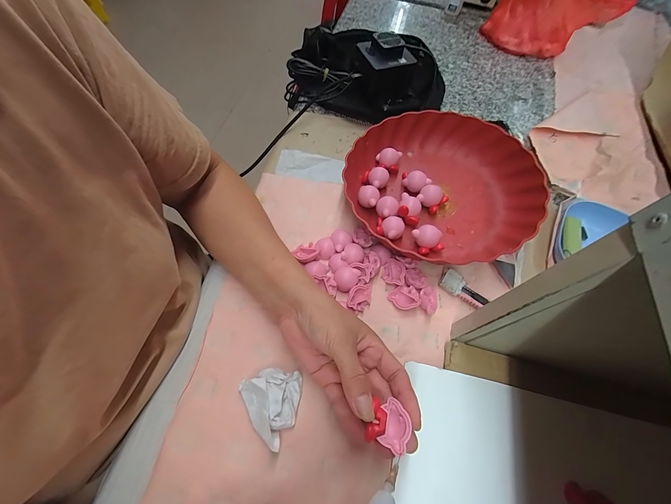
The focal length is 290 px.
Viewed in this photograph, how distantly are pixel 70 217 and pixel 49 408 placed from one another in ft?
0.399

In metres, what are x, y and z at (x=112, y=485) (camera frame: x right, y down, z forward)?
(-0.190, 0.199, 0.249)

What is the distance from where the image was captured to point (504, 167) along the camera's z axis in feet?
1.343

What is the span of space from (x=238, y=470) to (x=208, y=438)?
3.8cm

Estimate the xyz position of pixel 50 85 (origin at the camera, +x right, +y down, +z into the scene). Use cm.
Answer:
(-16.2, -9.5, 16.5)

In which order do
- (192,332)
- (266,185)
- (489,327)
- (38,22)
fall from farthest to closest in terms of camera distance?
(266,185) > (192,332) > (489,327) > (38,22)

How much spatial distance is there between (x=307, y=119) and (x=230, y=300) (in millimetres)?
328

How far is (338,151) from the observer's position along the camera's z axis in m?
0.449

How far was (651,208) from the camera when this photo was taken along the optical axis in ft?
0.447

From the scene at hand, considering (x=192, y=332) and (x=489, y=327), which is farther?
(x=192, y=332)

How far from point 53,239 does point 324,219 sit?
264mm

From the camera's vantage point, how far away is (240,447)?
10.45 inches

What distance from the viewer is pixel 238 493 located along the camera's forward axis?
251 millimetres

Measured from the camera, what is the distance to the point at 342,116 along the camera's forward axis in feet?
1.583

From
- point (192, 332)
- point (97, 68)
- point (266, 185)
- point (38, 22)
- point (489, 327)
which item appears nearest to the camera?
point (38, 22)

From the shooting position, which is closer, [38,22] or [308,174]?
[38,22]

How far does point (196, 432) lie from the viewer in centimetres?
26.7

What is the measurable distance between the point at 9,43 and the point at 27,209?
84mm

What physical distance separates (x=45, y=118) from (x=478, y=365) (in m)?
0.391

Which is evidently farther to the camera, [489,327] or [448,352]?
[448,352]

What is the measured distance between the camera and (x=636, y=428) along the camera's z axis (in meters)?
0.293

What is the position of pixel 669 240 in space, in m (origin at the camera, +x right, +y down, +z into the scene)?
(0.144, -0.005, 0.125)

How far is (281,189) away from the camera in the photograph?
406 millimetres
